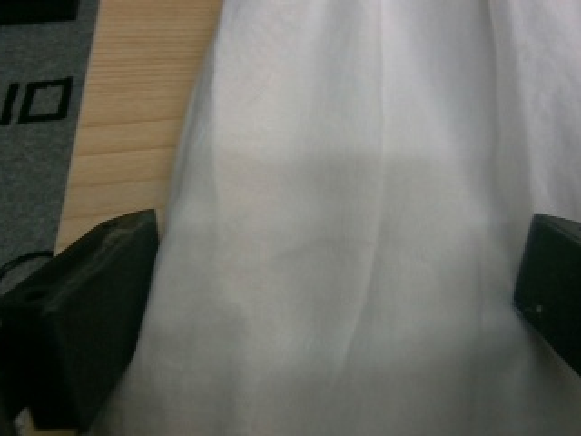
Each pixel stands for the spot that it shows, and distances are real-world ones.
The estimated distance from the point at column 512, row 355 to the point at column 231, row 344 is 62 millimetres.
Measured from the camera, the farther of the point at column 49, row 86 and the point at column 231, row 344 is the point at column 49, row 86.
The distance from the point at column 49, row 86 to the point at column 189, row 282 is 1072 millimetres.
The estimated distance from the point at column 187, row 393 to the point at column 315, row 68 is 102 millimetres.
The camera depth at the point at column 151, row 364 is 81 millimetres.
Measured from the camera, the point at column 315, row 68 is 130 millimetres away.
The camera depth at the point at column 187, row 393 is 81 millimetres.
The camera sees the point at column 512, row 355 at a depth of 85 millimetres.
